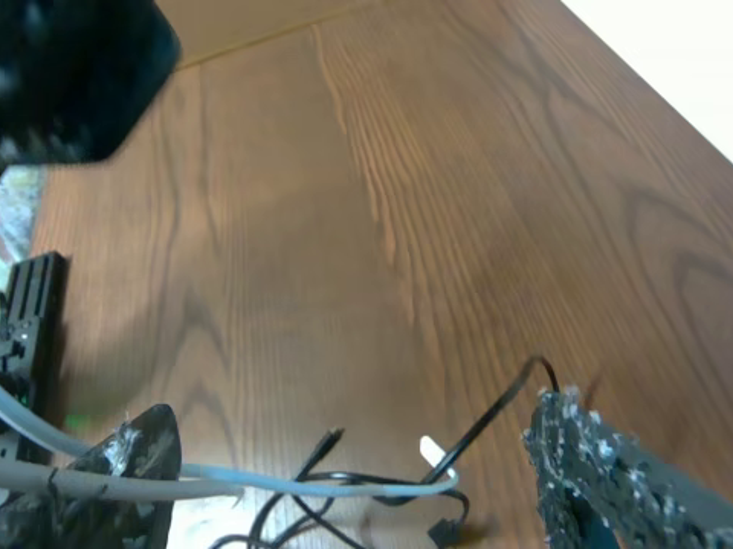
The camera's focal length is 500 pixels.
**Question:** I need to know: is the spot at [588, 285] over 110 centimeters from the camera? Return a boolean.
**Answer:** False

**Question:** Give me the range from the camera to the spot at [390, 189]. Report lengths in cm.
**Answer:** 57.3 centimeters.

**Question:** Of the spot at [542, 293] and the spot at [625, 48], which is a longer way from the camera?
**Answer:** The spot at [625, 48].

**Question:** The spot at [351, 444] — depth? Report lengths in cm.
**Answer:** 42.0 centimeters.

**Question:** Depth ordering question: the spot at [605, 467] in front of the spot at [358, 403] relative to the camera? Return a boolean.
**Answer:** True

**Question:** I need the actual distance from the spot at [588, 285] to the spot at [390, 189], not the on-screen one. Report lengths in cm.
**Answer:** 23.4 centimeters.

